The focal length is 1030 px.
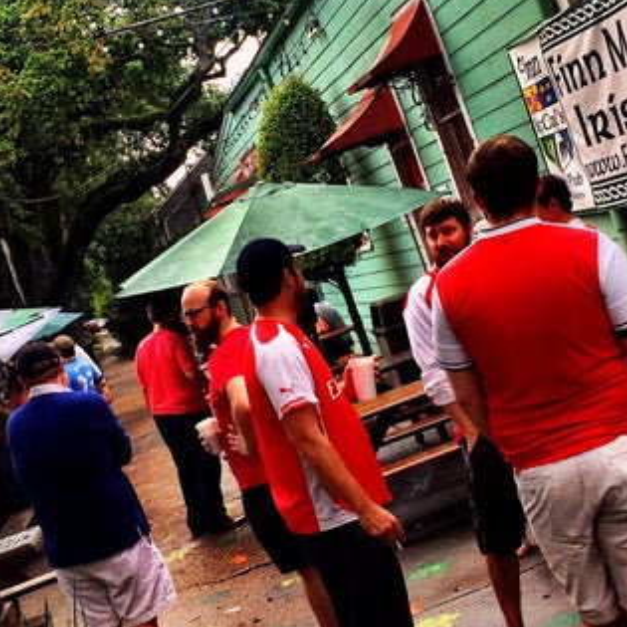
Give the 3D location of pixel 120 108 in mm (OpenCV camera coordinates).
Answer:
(-4753, -5049, 24809)

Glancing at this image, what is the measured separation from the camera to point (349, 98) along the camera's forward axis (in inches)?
473

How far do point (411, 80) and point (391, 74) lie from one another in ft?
1.53

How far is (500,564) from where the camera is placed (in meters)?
4.17

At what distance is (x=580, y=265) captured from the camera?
9.49ft

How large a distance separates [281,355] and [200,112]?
25.1m

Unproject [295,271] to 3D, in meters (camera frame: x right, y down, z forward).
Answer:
(-0.07, -0.16, 3.80)

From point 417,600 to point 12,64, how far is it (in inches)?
723

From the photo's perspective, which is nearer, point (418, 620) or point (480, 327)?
point (480, 327)

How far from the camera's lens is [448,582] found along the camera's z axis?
554 cm

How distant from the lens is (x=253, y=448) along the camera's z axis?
4.45 m

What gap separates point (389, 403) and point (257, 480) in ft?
6.26

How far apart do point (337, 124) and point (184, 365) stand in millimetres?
5430

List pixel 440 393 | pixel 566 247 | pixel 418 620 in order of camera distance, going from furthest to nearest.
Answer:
pixel 418 620 > pixel 440 393 > pixel 566 247

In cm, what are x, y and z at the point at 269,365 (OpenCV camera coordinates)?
(-15, 17, 352)

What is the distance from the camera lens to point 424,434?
929 cm

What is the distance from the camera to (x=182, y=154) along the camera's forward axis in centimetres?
2631

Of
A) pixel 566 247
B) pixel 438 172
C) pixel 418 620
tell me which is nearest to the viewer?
pixel 566 247

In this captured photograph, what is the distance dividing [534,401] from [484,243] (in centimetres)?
46

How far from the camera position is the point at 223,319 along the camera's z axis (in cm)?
534

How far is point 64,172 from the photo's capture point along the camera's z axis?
90.0 feet

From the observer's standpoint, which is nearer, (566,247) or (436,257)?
(566,247)

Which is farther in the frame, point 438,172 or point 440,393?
point 438,172
